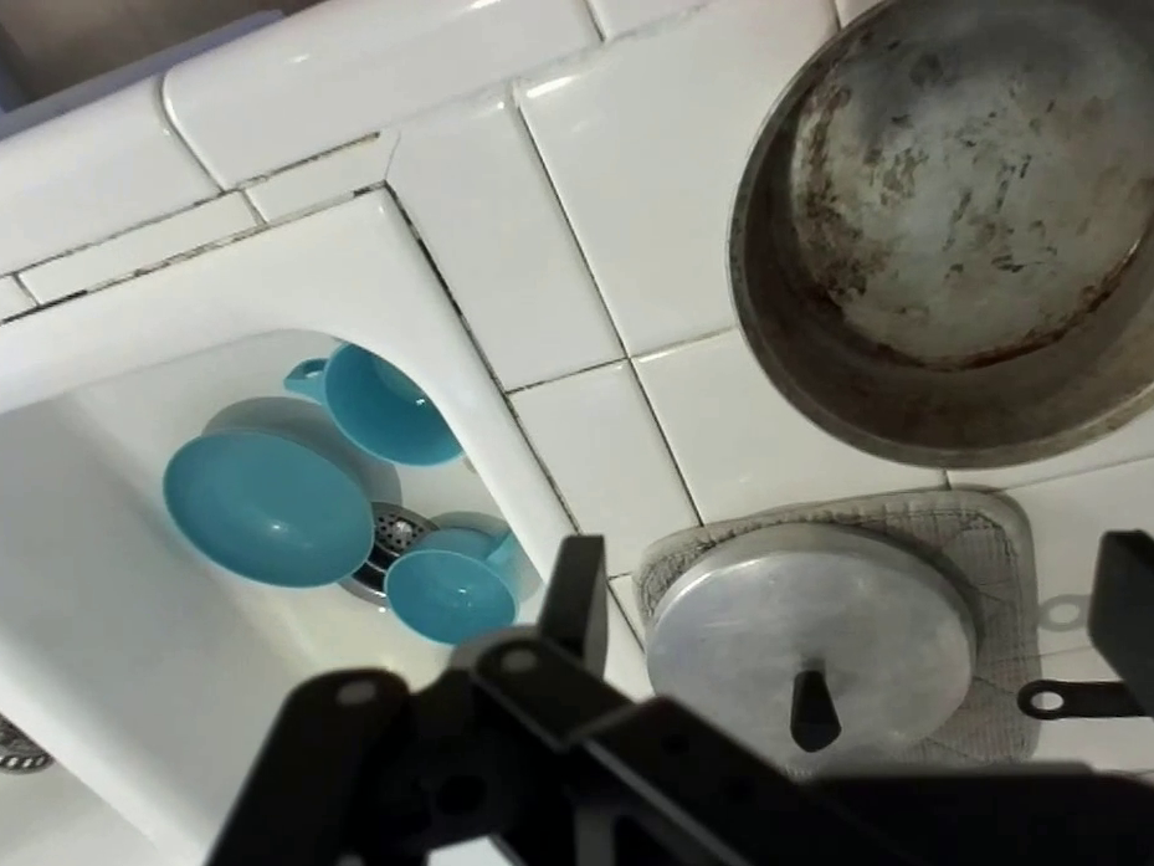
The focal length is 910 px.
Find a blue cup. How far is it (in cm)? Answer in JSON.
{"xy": [378, 405], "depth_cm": 57.3}
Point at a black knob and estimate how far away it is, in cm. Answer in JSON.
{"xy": [814, 722], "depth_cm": 39.4}
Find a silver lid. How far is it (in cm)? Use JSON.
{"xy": [809, 619], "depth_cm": 40.3}
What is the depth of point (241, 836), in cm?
8.6
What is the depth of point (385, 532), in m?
0.691
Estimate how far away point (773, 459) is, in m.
0.395
